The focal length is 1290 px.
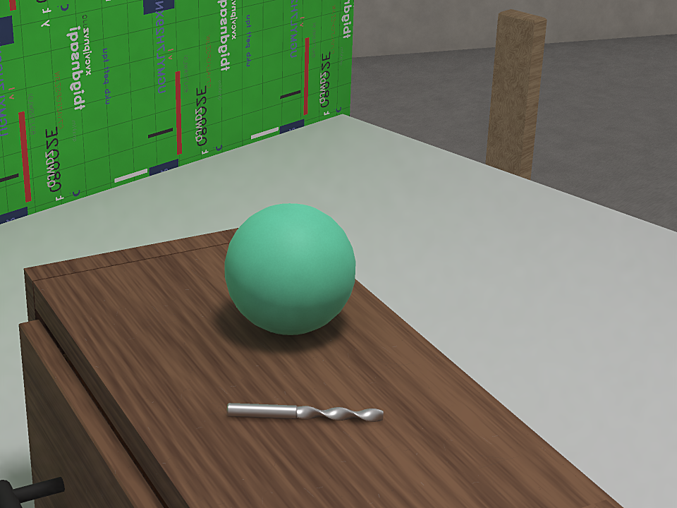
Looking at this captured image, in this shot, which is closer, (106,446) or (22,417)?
(106,446)

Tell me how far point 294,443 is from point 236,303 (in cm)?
9.7

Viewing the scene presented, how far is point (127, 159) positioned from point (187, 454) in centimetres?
72.2

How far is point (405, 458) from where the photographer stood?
0.567m

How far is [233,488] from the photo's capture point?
1.782 feet

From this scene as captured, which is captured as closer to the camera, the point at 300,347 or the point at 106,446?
the point at 106,446

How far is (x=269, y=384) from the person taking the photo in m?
0.619

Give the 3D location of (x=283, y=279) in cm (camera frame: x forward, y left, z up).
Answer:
(62.3, 2.7, -1.2)

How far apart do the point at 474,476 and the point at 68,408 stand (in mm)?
210

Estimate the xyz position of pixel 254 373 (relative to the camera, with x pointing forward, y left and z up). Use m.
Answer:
(0.627, 0.041, -0.058)

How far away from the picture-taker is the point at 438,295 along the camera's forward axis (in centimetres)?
106.6

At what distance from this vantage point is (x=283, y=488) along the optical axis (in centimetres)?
54.4

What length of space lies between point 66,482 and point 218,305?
12.1cm

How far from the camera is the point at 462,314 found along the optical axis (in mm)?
1038

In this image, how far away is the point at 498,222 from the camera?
1.203 metres

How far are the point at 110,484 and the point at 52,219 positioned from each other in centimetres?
62.3

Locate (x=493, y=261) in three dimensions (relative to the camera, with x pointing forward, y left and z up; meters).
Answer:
(1.128, -0.136, -0.006)

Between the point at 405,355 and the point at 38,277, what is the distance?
0.212 meters

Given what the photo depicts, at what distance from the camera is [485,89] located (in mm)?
3661

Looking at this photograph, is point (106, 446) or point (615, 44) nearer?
point (106, 446)

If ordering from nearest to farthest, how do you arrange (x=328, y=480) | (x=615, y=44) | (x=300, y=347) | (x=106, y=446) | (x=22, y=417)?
(x=328, y=480) < (x=106, y=446) < (x=300, y=347) < (x=22, y=417) < (x=615, y=44)

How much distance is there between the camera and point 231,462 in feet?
1.838

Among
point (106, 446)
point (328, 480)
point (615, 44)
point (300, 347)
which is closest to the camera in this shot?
point (328, 480)
